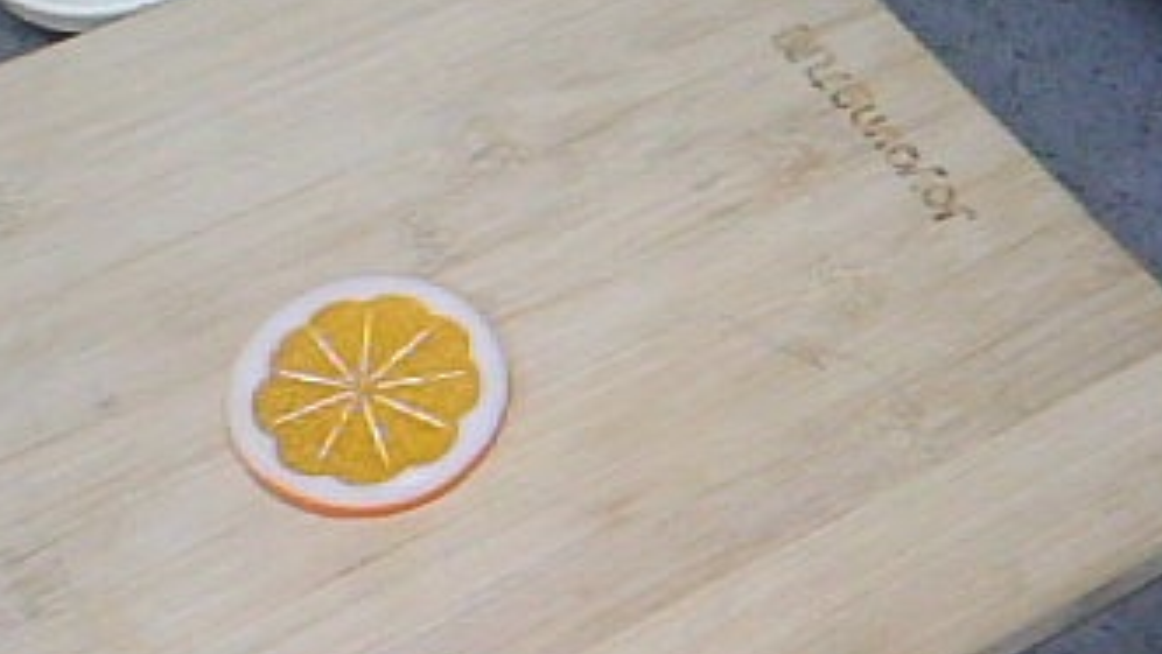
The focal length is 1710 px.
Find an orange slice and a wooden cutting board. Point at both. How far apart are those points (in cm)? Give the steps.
Orange slice: at (369, 386), depth ≈ 34.9 cm
Wooden cutting board: at (859, 414), depth ≈ 34.6 cm
Gap across the image ≈ 10.0 cm
Depth gap = 34.9 - 34.6 = 0.3 cm
Straight-line distance = sqrt(gap across the image^2 + depth gap^2) = sqrt(10.0^2 + 0.3^2) = 10.0 cm
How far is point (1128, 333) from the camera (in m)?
0.354
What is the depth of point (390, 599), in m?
0.325
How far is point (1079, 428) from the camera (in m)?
0.343
